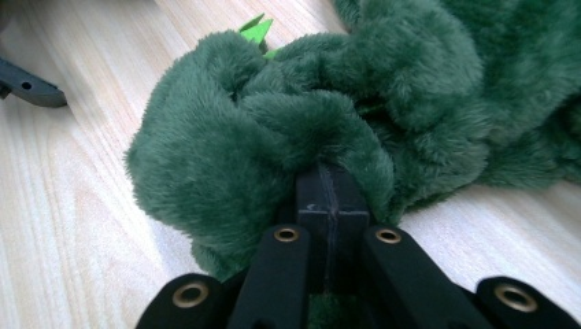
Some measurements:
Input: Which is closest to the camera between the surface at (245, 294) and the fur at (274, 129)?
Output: Should be the surface at (245, 294).
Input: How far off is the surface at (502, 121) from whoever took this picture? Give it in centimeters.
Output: Close to 8.9 centimeters.
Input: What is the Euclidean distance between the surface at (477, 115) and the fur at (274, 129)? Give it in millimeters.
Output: Straight line: 60 millimeters.
